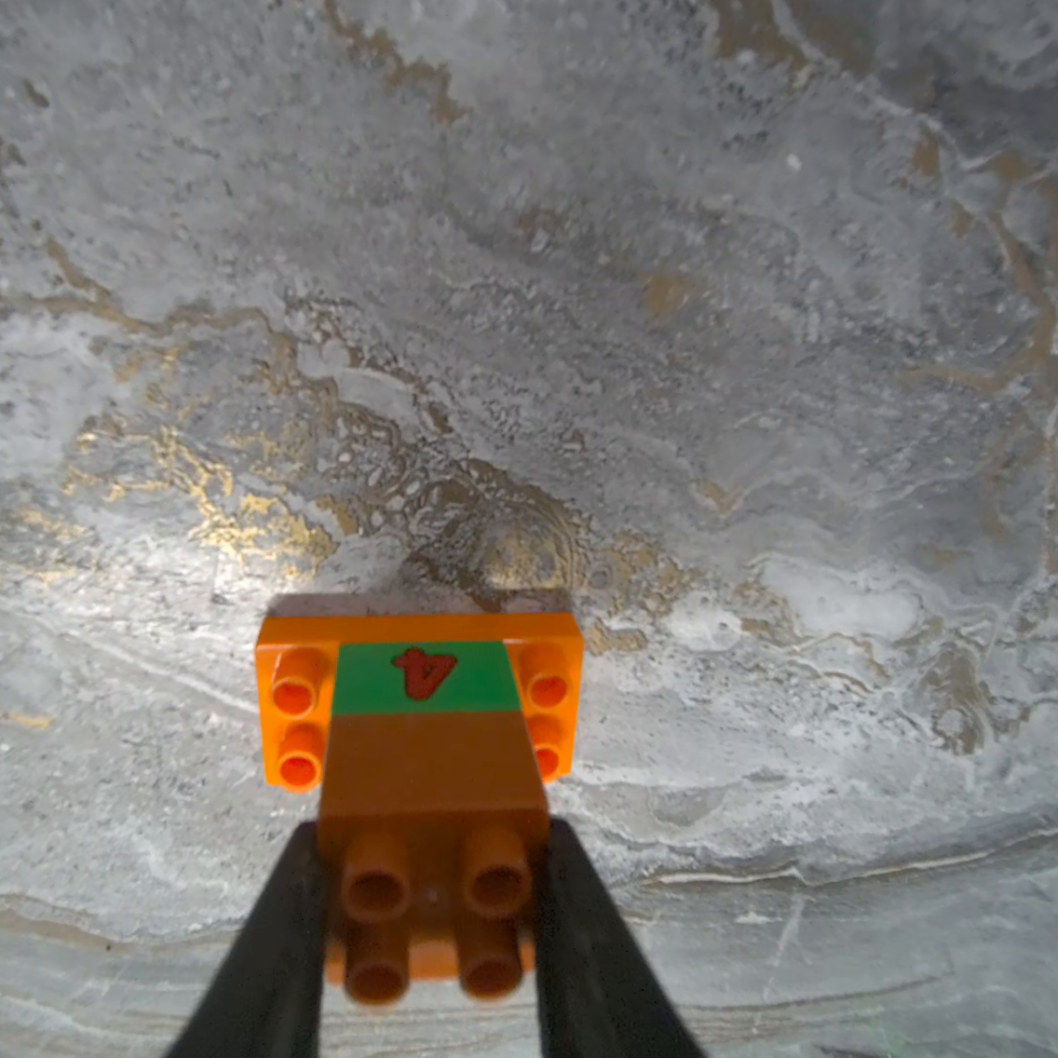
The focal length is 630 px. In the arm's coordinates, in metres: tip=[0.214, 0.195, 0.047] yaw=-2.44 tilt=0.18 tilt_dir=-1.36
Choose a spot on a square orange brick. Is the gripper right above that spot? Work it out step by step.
Square orange brick: pixel (427, 798)
Spot straight below the gripper: (442, 859)
Offset right in the image ≈ -0.003 m
Offset up in the image ≈ 0.017 m
Image right, in the arm's axes = (cos(yaw), sin(yaw)) = (cos(-2.44), sin(-2.44)) = (-0.764, -0.645)
Image up, in the arm's axes = (-sin(yaw), cos(yaw)) = (0.645, -0.764)
Move = offset right · image right + offset up · image up = -0.003 · (-0.764, -0.645) + 0.017 · (0.645, -0.764) = (0.013, -0.011) m
New position = tip + move = (0.214, 0.195) + (0.013, -0.011) = (0.227, 0.184) m
Length of the move = √(0.013² + (-0.011)²) = 0.017 m
Lined up (within 0.02 m)? 0.017 < 0.02, so yes
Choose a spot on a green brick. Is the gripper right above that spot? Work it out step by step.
Green brick: pixel (422, 675)
Spot straight below the gripper: (442, 859)
Offset right in the image ≈ -0.002 m
Offset up in the image ≈ 0.019 m
Image right, in the arm's axes = (cos(yaw), sin(yaw)) = (cos(-2.44), sin(-2.44)) = (-0.764, -0.645)
Image up, in the arm's axes = (-sin(yaw), cos(yaw)) = (0.645, -0.764)
Move = offset right · image right + offset up · image up = -0.002 · (-0.764, -0.645) + 0.019 · (0.645, -0.764) = (0.014, -0.013) m
New position = tip + move = (0.214, 0.195) + (0.014, -0.013) = (0.228, 0.182) m
Length of the move = √(0.014² + (-0.013)²) = 0.019 m
Lined up (within 0.02 m)? 0.019 < 0.02, so yes
